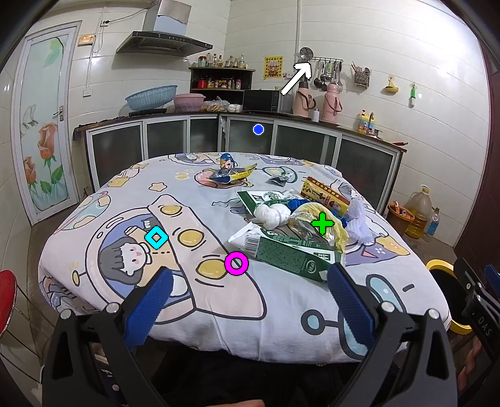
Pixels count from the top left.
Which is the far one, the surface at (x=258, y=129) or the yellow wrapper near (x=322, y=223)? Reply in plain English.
The surface at (x=258, y=129) is the farther one.
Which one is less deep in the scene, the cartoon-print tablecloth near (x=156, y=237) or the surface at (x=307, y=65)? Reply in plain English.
It looks like the cartoon-print tablecloth near (x=156, y=237) is nearer.
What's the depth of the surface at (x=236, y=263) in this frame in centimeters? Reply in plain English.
It's 26.8 centimeters away.
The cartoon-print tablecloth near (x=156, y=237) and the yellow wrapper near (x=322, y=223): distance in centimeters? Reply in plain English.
I'd say 29.0 centimeters.
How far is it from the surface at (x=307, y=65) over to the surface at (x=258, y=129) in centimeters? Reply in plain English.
100.8 centimeters
